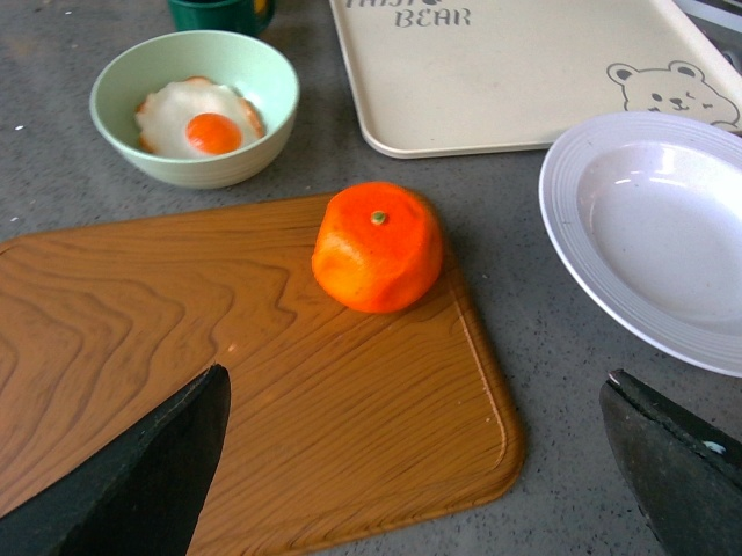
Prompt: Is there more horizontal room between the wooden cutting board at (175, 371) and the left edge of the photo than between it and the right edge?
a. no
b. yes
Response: a

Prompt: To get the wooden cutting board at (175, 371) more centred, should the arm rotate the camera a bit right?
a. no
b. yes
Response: a

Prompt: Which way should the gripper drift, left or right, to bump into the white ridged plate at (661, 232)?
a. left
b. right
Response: b

